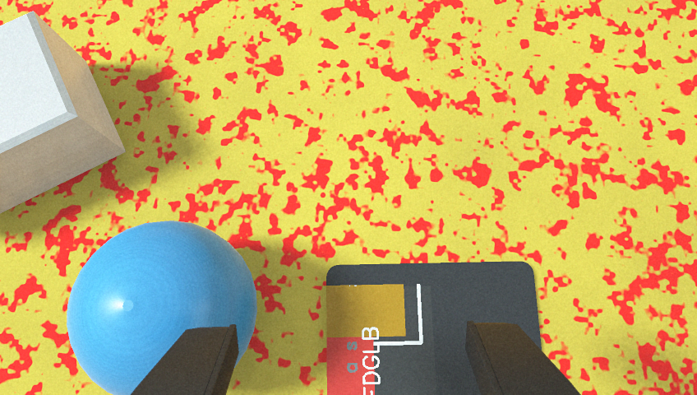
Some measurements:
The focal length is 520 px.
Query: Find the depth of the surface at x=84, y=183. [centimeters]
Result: 14.6cm
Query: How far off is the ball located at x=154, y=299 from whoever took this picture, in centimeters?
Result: 9.8cm
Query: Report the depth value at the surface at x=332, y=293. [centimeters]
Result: 13.6cm
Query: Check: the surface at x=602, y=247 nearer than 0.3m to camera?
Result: Yes
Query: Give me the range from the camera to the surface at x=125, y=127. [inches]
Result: 5.9in
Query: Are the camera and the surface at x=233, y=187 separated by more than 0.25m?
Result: No
